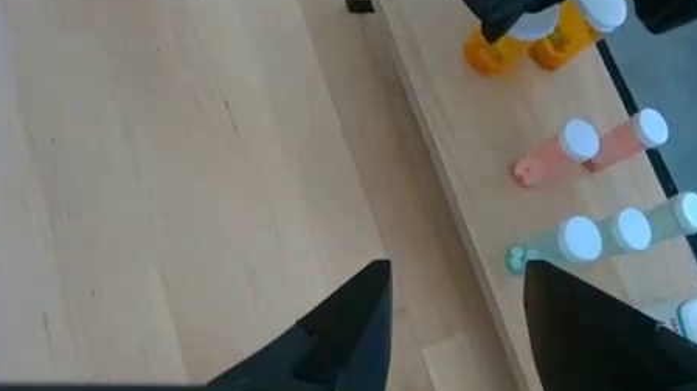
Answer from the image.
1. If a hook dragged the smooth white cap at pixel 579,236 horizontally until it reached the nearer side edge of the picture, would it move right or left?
right
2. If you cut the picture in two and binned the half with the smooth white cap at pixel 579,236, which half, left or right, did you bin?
right
